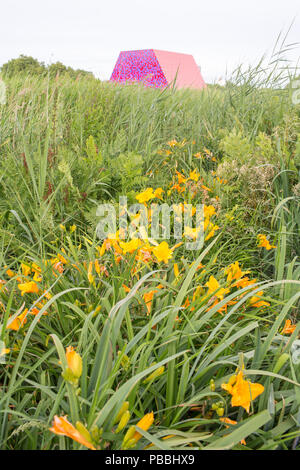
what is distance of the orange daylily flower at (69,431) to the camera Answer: About 94 cm.
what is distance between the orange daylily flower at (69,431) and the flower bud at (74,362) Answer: About 11 cm.
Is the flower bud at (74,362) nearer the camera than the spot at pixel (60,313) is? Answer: Yes.
